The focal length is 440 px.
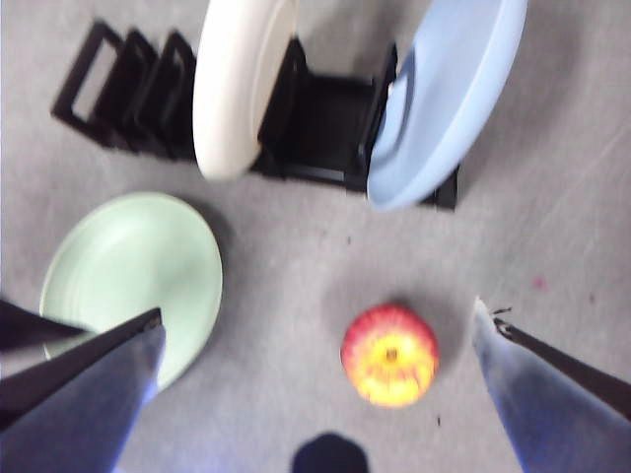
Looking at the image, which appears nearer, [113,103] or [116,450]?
[116,450]

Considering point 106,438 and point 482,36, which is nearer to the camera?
point 106,438

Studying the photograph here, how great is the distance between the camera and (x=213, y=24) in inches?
10.45

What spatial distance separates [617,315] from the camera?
0.329 m

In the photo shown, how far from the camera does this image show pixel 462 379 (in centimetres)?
34.5

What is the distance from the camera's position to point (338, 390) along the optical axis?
36.7cm

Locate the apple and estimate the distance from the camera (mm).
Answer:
(390,355), 306 mm

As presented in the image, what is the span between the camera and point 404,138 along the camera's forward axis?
395mm

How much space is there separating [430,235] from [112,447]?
12.60 inches

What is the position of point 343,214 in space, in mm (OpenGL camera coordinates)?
(19, 19, -413)

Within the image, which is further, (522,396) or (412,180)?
(412,180)

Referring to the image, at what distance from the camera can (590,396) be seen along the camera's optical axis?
0.279ft

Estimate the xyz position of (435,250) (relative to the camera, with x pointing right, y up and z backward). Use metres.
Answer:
(0.095, -0.013, -0.379)

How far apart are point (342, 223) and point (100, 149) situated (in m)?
0.309

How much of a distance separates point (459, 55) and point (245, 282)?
262 millimetres

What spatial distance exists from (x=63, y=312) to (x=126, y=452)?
0.150m

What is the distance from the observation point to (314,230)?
0.416 meters

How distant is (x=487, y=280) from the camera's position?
0.360 m
